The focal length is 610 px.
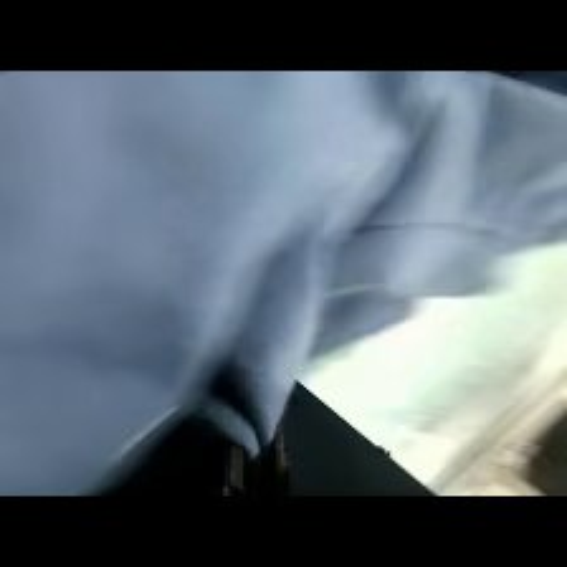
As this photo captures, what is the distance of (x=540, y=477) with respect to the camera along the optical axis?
506mm

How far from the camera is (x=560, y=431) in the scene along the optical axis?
0.519m

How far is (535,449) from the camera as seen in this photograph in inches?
20.33

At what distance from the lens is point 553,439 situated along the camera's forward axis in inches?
20.36
